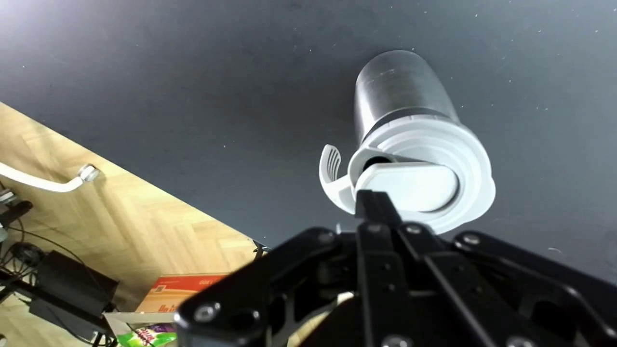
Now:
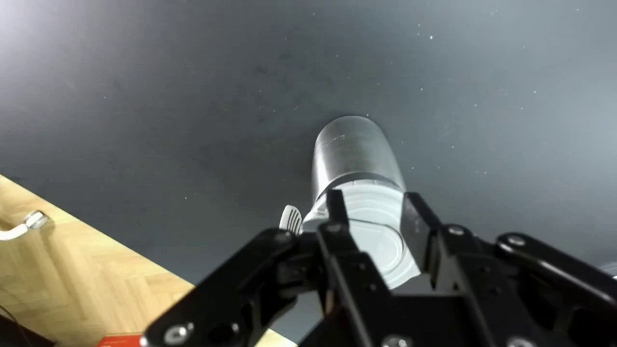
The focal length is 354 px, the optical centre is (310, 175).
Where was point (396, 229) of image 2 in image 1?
[453, 169]
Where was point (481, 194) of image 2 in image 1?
[539, 133]
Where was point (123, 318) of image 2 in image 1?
[174, 261]
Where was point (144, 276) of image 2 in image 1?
[190, 224]
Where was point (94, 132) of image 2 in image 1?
[131, 82]
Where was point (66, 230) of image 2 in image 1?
[117, 181]
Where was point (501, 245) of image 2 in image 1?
on the gripper
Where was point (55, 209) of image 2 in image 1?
[105, 162]
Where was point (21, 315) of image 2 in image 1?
[87, 258]
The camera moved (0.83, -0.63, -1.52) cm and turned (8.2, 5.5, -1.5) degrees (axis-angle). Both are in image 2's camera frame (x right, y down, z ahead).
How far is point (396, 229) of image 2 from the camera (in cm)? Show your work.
Same point in image 1: (453, 169)
Lens distortion: small
Corrected for the turn = (453, 169) rotated by (-8.2, -5.5, 1.5) degrees = (415, 223)
Shift in x = 415 - 396 = 19 px
Pixels from centre = 415 - 310 = 105 px
Depth = (focal length * move right - pixels from centre * move ahead) / shift = (354 * 0.83 - 105 * (-1.52)) / 19 = (293.82 - (-159.6)) / 19 = 453.42 / 19 = 23.9 cm
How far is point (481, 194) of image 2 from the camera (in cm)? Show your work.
Same point in image 1: (539, 133)
Lens distortion: small
Corrected for the turn = (539, 133) rotated by (-8.2, -5.5, 1.5) degrees = (493, 190)
Shift in x = 493 - 481 = 12 px
Pixels from centre = 493 - 310 = 183 px
Depth = (focal length * move right - pixels from centre * move ahead) / shift = (354 * 0.83 - 183 * (-1.52)) / 12 = (293.82 - (-278.16)) / 12 = 571.98 / 12 = 47.7 cm
